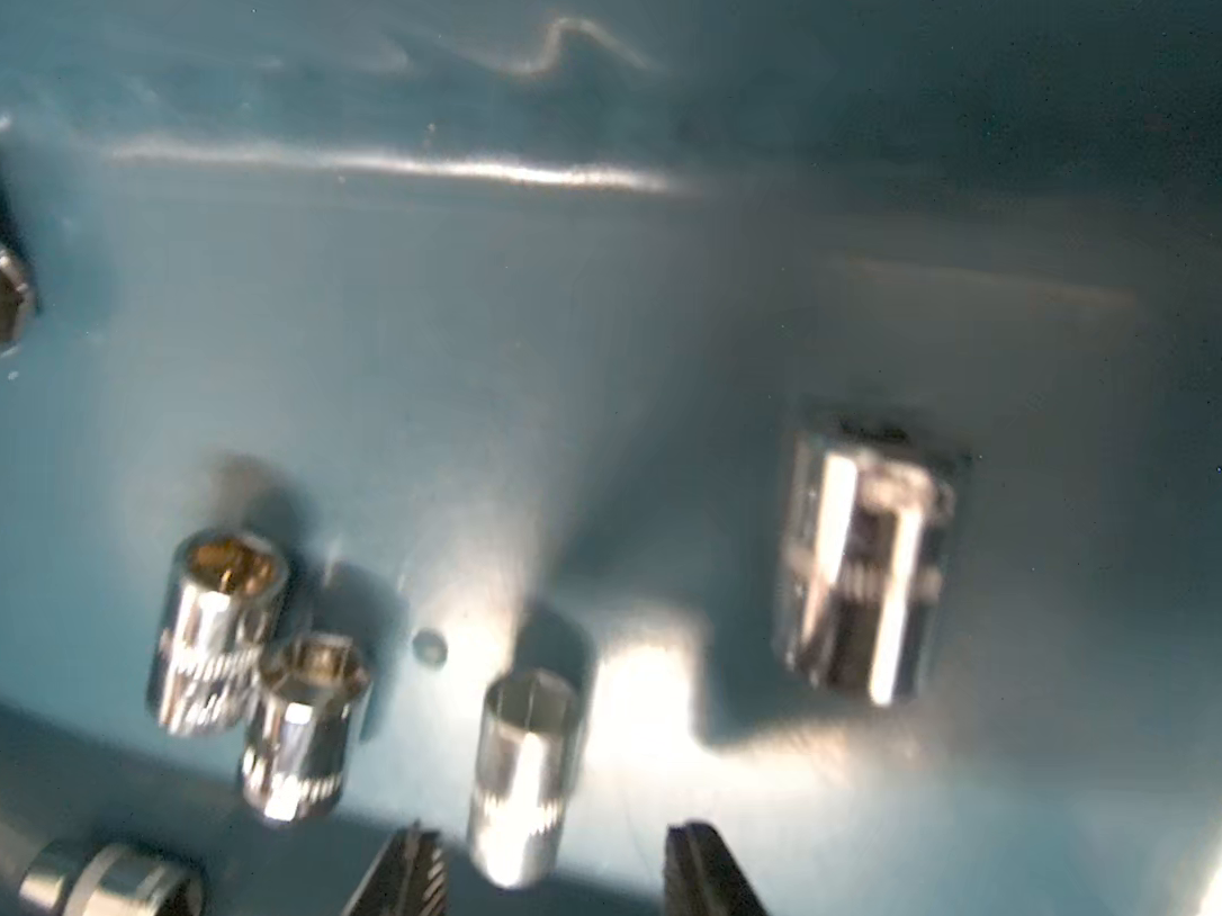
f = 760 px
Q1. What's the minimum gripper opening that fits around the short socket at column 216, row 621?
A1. ~0.014 m

